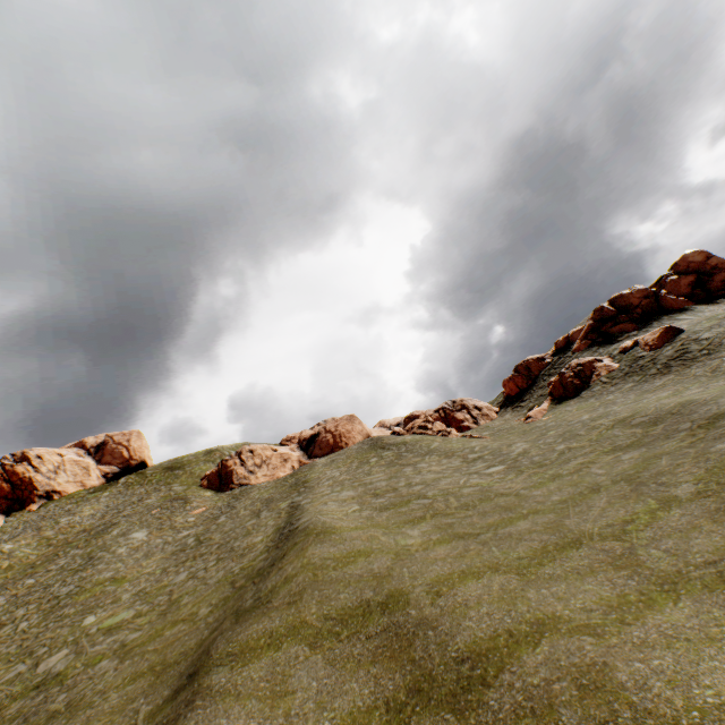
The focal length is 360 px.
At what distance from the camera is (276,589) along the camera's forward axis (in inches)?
535

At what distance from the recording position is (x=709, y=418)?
15367 millimetres

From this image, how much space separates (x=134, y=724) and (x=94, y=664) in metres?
7.86

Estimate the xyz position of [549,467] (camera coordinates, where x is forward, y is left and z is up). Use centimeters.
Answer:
(1922, -994, -556)

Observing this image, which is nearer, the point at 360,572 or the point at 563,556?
the point at 563,556

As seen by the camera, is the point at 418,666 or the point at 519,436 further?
the point at 519,436

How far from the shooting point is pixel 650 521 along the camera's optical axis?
10656mm

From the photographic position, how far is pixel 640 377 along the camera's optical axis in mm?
28516

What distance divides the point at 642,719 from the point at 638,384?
2860 cm

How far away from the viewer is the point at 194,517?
125 ft

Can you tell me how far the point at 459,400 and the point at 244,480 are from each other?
30.6 meters

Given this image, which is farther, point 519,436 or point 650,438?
point 519,436

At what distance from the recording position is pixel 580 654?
669 centimetres

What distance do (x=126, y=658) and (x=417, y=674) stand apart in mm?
13796

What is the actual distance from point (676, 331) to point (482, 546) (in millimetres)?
29080

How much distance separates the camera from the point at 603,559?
31.8 ft

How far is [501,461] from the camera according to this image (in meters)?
23.8

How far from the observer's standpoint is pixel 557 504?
14.2m

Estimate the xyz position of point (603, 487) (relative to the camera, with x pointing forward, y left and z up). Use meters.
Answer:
(14.13, -9.39, -4.88)

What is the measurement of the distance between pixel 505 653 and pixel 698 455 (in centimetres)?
1097

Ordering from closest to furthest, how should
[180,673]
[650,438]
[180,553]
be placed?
1. [180,673]
2. [650,438]
3. [180,553]

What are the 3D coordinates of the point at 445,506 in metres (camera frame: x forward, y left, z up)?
(17.80, -4.09, -7.09)

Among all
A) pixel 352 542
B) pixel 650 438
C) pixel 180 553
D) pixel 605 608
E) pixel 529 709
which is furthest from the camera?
pixel 180 553
